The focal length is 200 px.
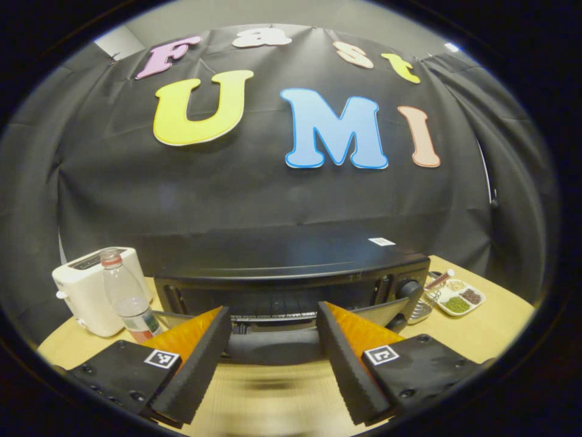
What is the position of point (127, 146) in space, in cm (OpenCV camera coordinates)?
(-53.5, -28.4, 43.0)

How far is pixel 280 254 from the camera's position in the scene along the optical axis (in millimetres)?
257

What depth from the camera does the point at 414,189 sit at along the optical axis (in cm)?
62.4

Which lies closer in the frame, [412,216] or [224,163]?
[224,163]

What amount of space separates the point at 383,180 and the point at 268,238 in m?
0.47

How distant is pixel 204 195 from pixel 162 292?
14.93 inches

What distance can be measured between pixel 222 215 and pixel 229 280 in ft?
1.22

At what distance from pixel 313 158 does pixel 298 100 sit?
0.782 feet

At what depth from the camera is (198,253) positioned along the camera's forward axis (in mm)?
258

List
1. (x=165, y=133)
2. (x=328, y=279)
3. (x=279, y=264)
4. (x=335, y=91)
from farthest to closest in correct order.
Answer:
(x=335, y=91) → (x=165, y=133) → (x=279, y=264) → (x=328, y=279)

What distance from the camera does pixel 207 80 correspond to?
1.542 ft

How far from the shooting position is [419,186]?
0.63 metres

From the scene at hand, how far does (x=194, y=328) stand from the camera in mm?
94

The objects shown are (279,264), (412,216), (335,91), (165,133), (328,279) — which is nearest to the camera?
(328,279)

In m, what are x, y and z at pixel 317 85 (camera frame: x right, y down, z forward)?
(0.112, -0.536, 0.533)

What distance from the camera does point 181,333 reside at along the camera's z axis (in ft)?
0.28

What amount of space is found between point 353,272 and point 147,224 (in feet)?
1.91

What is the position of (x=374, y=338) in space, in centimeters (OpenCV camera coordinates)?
(5.0, 7.6, 8.2)

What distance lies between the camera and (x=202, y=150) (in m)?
0.49

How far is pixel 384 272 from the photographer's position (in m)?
0.20

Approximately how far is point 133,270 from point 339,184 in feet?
2.08

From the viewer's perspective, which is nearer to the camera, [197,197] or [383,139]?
[197,197]

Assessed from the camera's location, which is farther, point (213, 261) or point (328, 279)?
point (213, 261)
